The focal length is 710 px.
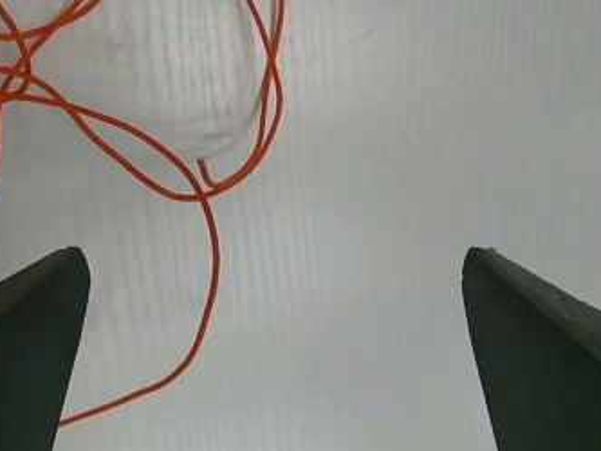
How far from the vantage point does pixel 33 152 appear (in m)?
0.21

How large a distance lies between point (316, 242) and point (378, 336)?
0.05 meters

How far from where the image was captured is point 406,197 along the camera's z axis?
0.879 feet

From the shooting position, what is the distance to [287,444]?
276mm

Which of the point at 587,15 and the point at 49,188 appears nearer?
the point at 49,188

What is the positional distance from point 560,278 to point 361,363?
9.8 cm

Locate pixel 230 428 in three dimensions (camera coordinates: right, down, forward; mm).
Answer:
(-26, 74, 264)

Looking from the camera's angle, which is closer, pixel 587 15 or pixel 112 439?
pixel 112 439

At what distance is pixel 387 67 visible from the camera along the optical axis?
0.819 feet

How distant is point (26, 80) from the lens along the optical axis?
0.651 feet

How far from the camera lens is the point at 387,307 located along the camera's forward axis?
0.28 meters

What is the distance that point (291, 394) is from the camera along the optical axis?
0.27 meters

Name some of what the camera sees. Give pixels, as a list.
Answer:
- loose orange cable (6, 11)

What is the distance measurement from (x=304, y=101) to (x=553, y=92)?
0.11 m

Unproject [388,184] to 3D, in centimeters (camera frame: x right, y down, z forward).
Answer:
(3.3, -1.5, 26.3)

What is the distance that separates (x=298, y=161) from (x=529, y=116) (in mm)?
100

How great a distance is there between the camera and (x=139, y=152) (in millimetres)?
223

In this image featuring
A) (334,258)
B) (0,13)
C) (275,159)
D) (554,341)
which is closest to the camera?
(554,341)
